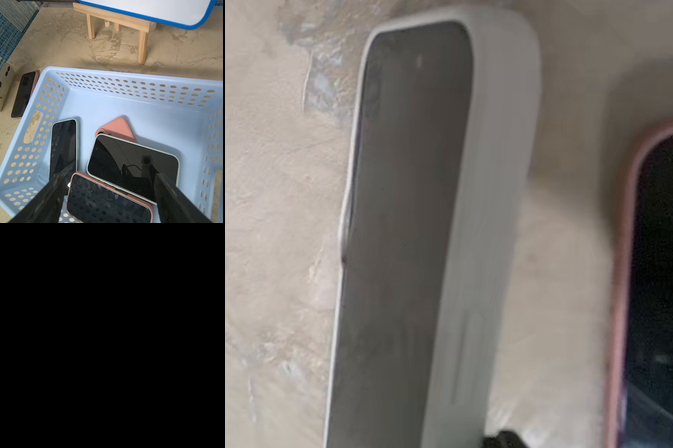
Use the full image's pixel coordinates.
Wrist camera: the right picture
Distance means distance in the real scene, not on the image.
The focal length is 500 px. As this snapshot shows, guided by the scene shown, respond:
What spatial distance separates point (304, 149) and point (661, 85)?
0.327ft

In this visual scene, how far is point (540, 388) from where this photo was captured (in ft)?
0.480

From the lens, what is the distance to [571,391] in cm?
14.4

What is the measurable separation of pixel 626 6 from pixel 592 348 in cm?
7.8

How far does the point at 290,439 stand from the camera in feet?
0.593

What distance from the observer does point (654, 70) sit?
123 mm

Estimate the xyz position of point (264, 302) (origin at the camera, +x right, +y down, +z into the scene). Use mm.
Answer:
(-67, 26, 173)

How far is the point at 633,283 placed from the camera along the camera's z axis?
0.126 m

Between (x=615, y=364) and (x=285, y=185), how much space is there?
4.16 inches

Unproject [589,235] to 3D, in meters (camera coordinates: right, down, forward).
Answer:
(0.033, 0.002, 0.135)

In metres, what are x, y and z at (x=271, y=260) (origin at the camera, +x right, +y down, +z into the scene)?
(-0.063, 0.012, 0.168)

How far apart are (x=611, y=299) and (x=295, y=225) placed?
9.5 centimetres

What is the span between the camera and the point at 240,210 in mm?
169

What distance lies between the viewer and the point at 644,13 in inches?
4.78

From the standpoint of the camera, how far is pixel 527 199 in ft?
0.448

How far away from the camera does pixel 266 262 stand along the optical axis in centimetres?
17.0
